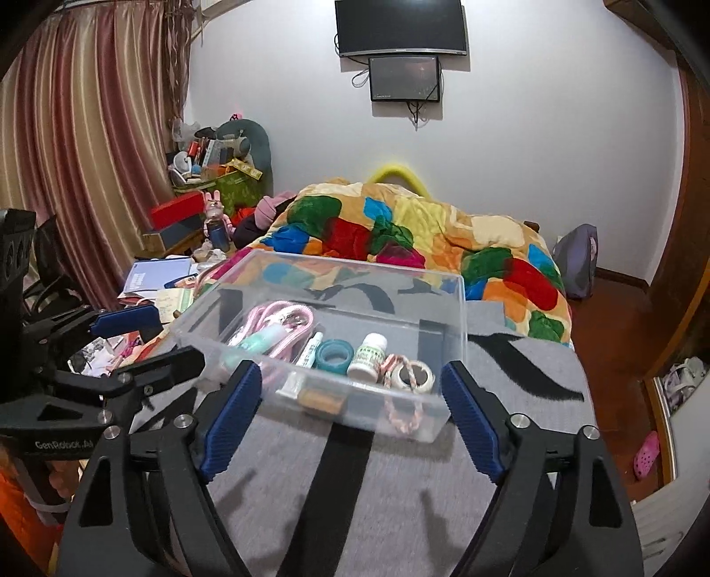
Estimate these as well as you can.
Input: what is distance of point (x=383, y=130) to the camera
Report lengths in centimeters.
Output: 142.9
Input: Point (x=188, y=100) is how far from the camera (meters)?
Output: 1.532
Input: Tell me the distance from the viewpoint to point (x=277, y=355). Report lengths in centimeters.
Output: 25.4
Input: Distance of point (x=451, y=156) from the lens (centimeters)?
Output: 139.7
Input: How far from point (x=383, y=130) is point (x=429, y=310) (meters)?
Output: 1.511
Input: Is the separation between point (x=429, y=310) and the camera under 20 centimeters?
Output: No.
